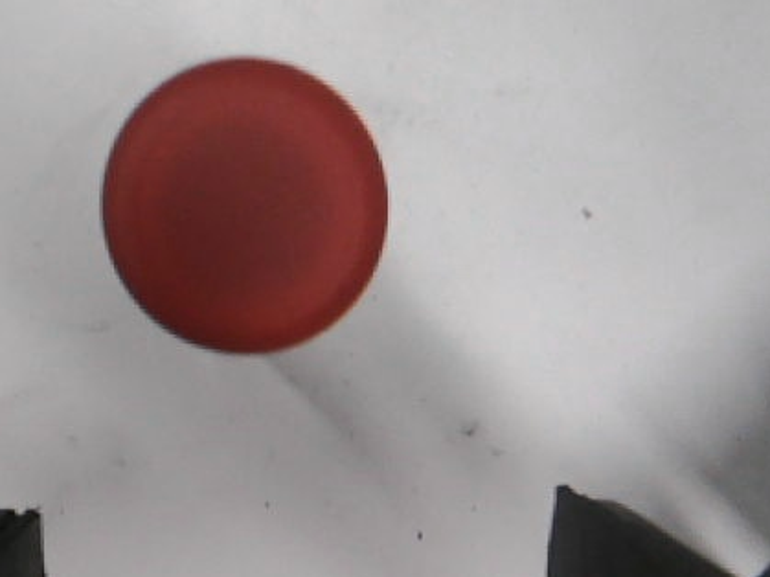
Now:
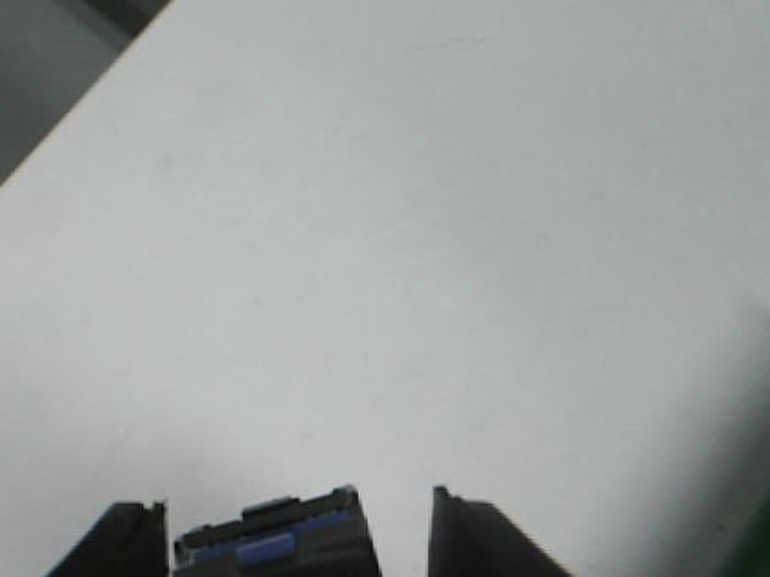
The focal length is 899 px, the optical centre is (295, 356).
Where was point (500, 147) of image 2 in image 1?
out of view
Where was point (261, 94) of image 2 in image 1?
out of view
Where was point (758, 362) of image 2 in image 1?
out of view
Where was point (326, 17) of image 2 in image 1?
out of view
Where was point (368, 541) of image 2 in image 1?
moved
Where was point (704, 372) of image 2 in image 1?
out of view
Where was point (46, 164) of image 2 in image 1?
out of view
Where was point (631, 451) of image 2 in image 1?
out of view
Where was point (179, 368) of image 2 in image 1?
out of view
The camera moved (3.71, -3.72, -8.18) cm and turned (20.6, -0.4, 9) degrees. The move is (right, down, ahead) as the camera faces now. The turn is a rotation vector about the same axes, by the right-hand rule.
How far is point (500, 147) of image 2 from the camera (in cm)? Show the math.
In image 1: out of view, so can't triangulate
Estimated depth ~ 30.9 cm
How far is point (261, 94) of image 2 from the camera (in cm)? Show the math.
In image 1: out of view, so can't triangulate
Estimated depth ~ 30.7 cm
